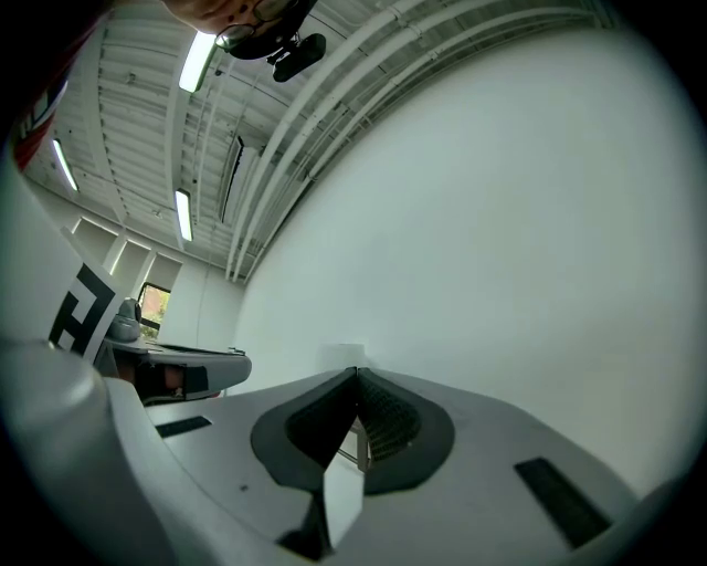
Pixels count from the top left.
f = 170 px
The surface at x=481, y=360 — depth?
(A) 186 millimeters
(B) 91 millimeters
A
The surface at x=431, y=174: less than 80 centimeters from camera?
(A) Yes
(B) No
A
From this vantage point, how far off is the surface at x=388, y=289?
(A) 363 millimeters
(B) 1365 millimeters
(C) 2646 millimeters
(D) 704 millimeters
A
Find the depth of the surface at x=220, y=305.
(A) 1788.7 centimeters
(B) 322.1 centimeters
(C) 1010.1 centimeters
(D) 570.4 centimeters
B
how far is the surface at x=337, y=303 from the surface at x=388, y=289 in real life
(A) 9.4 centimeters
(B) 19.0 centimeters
B
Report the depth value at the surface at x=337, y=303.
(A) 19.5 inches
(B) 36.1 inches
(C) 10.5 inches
A
